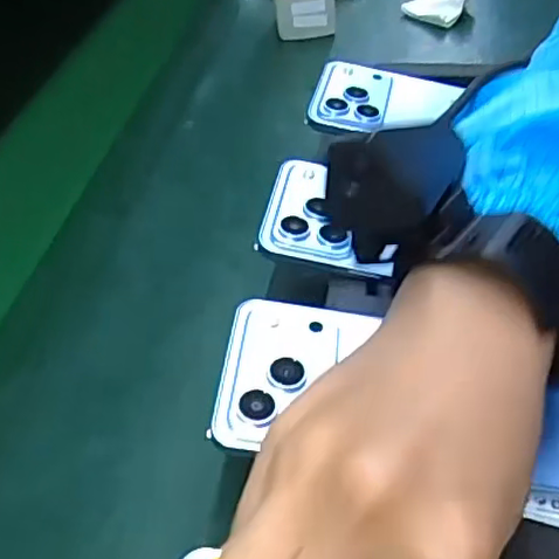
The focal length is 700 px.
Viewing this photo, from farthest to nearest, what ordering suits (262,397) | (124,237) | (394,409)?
(124,237), (262,397), (394,409)

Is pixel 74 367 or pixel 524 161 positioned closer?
pixel 524 161

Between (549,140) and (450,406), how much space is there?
4.67 inches

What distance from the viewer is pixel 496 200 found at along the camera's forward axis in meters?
0.242

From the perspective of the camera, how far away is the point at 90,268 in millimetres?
421

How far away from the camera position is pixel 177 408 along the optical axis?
346 millimetres

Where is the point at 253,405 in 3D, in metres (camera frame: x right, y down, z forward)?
(-0.010, 0.051, 0.289)

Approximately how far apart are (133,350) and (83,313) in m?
0.042

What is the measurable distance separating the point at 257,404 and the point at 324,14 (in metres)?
0.411

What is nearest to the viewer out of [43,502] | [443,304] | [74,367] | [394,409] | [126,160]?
[394,409]

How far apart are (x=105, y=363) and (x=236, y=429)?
0.379 feet

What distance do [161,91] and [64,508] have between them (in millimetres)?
352

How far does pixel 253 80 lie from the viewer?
57.6 cm

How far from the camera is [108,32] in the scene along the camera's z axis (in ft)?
1.953

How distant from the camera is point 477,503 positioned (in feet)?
0.549

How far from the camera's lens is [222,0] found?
65.6 centimetres

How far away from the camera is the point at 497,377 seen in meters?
0.194

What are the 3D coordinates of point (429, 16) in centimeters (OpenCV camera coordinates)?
(13.3, -23.2, 59.9)

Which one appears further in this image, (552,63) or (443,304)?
(552,63)

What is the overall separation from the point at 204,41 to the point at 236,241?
0.261 metres

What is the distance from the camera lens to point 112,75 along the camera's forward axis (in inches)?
22.22

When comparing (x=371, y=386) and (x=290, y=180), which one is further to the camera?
(x=290, y=180)

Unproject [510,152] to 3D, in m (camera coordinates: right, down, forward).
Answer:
(0.084, -0.046, 0.247)
